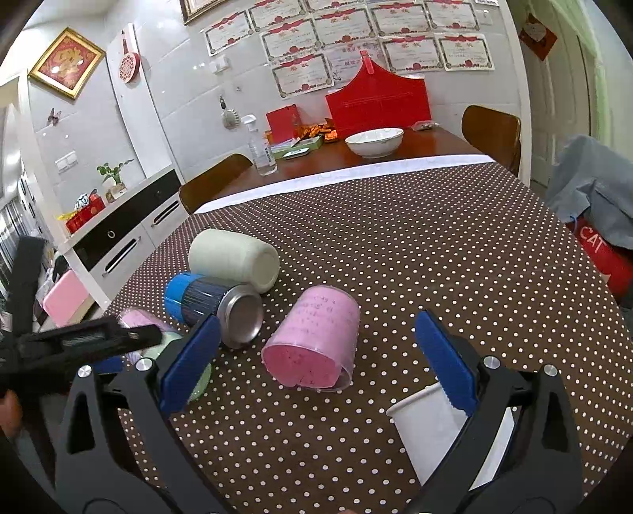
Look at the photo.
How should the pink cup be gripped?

Gently, around its sides.

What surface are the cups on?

They are on a table covered with a brown cloth with white polka dots.

What's the straight distance from the point at (288,433) over to the brown dotted tablecloth at (435,245)?

Roughly 25.0 cm.

Camera-wise, the brown dotted tablecloth at (435,245) or the point at (261,150), which is closer?

Should be the brown dotted tablecloth.

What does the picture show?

Two black grippers with blue pads reach toward several cups lying or standing on a dotted tablecloth, with certificates on the wall behind.

